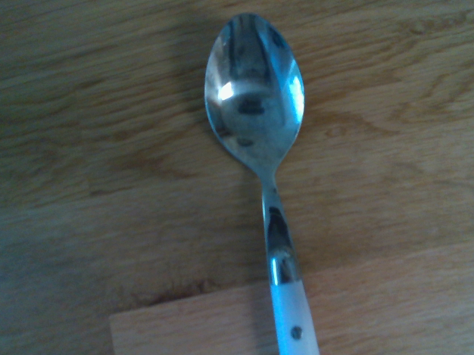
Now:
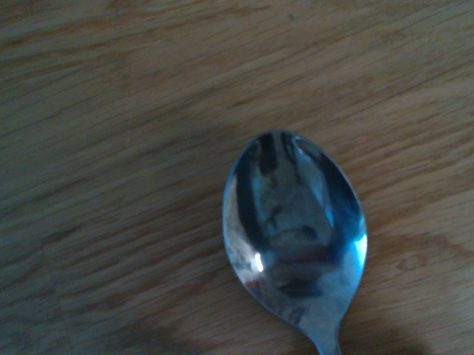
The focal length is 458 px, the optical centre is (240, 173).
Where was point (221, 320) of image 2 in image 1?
[195, 157]
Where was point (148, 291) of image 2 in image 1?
[146, 131]
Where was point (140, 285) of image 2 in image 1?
[141, 127]
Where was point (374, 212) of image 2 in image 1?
[314, 93]
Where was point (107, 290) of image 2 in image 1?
[117, 127]
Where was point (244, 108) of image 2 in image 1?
[230, 9]
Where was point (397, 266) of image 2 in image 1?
[325, 133]
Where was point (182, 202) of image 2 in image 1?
[177, 71]
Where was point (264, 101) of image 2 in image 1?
[245, 5]
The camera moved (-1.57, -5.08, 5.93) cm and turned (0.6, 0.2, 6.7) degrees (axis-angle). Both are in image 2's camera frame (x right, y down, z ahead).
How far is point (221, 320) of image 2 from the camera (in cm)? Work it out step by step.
In image 1: (195, 157)
Lens distortion: small
Corrected for the turn = (195, 157) rotated by (-0.6, -0.2, -6.7) degrees = (192, 167)
Parallax in y = 167 − 320 = -153 px
Pixels from centre = 167 − 173 = -6 px
Depth = (focal length × move down − pixels from centre × move ahead) / parallax = (458 × (-5.08) − (-6) × 5.93) / (-153) = (-2326.64 − (-35.58)) / (-153) = -2291.06 / (-153) = 15.0 cm
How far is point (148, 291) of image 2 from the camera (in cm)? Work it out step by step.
In image 1: (146, 131)
Lens distortion: small
Corrected for the turn = (146, 131) rotated by (-0.6, -0.2, -6.7) degrees = (140, 147)
Parallax in y = 147 − 291 = -144 px
Pixels from centre = 147 − 173 = -26 px
Depth = (focal length × move down − pixels from centre × move ahead) / parallax = (458 × (-5.08) − (-26) × 5.93) / (-144) = (-2326.64 − (-154.18)) / (-144) = -2172.46 / (-144) = 15.1 cm
